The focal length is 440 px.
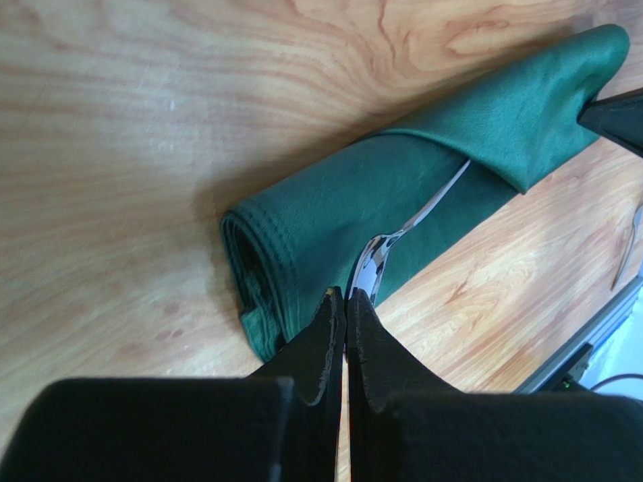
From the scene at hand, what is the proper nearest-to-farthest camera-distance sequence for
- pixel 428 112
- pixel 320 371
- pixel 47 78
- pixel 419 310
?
pixel 320 371, pixel 47 78, pixel 428 112, pixel 419 310

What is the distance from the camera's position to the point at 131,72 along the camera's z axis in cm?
11.9

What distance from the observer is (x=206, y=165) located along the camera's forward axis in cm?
14.3

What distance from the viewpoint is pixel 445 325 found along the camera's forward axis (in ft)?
0.97

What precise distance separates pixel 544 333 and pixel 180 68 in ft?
1.50

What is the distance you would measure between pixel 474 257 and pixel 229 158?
19.5 cm

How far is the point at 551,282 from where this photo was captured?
1.324 feet

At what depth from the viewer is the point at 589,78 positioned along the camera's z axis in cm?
24.5

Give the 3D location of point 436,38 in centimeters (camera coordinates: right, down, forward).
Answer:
(4.9, -8.7, 18.4)

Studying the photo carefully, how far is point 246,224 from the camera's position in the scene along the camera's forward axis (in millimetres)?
138

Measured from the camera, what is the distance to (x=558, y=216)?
0.35 metres

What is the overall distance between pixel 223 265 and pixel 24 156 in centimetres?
6.9

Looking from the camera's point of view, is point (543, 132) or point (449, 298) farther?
point (449, 298)

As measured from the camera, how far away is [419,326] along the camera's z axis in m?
0.27

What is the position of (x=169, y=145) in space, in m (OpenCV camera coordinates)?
(-0.045, -0.029, 0.133)

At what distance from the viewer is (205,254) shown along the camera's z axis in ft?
0.51

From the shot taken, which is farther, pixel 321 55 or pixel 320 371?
pixel 321 55

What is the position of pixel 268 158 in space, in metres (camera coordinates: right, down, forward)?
(-0.018, -0.029, 0.157)

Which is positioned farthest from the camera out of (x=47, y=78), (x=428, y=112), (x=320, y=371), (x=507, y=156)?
(x=507, y=156)

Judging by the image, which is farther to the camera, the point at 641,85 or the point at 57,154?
the point at 641,85

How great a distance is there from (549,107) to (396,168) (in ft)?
0.40

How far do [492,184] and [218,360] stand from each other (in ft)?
0.54

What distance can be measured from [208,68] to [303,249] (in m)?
0.06
